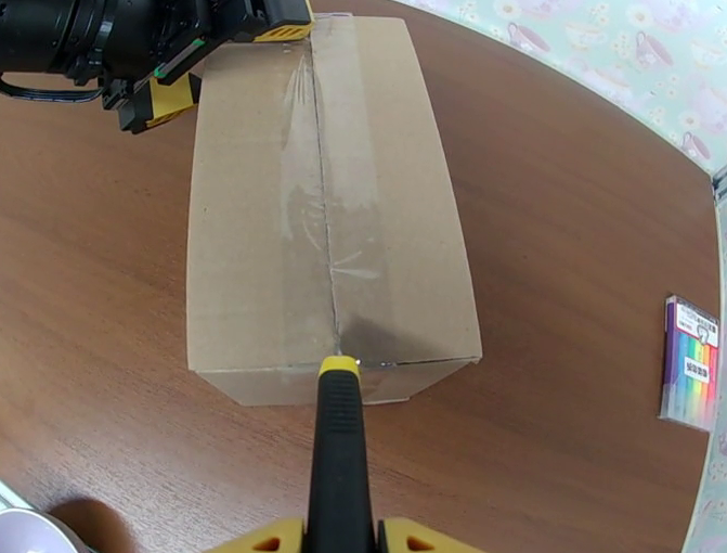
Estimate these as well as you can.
Say the depth of point (364, 97). (in centimetres) Reply in plain English.
Answer: Maybe 22 centimeters.
Say the depth of point (277, 446). (in centimetres) Reply in plain English.
Answer: Maybe 32 centimeters.
Say the depth of point (336, 89). (in centimetres) Reply in plain English.
Answer: Maybe 22 centimeters.
Say the depth of point (701, 457). (in centimetres) Reply in plain English.
Answer: Maybe 37 centimeters.
